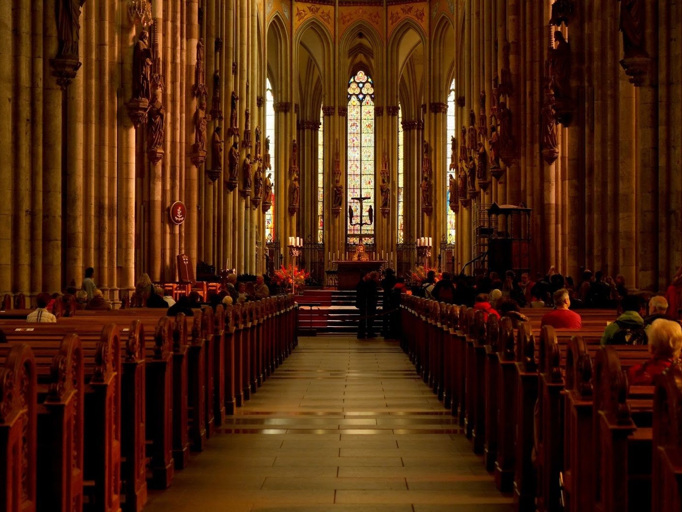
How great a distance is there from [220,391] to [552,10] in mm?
12590

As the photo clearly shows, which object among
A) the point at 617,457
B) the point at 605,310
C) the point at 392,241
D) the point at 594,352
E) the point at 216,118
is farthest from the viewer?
the point at 392,241

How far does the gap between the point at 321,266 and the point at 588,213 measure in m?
28.9

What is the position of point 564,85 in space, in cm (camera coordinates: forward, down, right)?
(1832, -333, 437)

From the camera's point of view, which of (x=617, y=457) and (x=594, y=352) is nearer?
(x=617, y=457)

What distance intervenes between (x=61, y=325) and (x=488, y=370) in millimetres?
4034

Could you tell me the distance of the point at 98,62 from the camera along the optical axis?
17821 millimetres

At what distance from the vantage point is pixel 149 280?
56.7 ft

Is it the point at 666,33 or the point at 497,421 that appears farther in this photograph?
the point at 666,33

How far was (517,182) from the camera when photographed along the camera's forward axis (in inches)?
1044

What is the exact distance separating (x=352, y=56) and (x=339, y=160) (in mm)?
5977

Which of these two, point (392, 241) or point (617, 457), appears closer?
point (617, 457)

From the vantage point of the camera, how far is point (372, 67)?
159 feet

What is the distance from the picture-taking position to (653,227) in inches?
560

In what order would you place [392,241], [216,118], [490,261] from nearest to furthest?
[490,261] < [216,118] < [392,241]

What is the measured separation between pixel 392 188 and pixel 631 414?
43.1 m

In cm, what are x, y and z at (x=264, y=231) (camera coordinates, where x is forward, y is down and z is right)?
(4116, -107, -339)

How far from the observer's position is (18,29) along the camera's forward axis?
1464cm

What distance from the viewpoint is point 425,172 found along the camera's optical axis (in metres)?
45.9

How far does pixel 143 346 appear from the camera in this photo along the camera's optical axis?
6.44 metres

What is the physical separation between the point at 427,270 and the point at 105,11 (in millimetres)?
24956

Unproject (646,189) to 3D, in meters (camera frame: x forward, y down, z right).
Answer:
(14.31, -1.01, 4.66)

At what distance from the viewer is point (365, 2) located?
4661 centimetres
